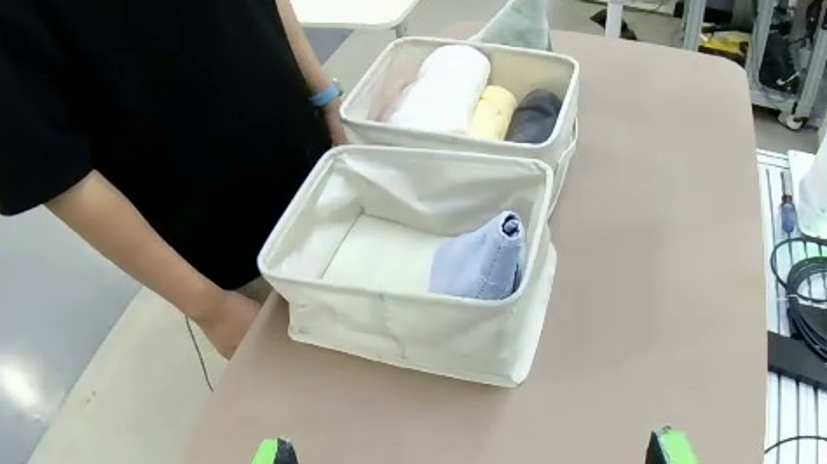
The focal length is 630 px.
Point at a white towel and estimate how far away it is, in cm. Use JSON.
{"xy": [437, 103], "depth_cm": 78.3}
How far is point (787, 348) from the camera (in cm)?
82.7
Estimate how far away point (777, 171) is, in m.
1.097
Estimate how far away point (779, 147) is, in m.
2.403
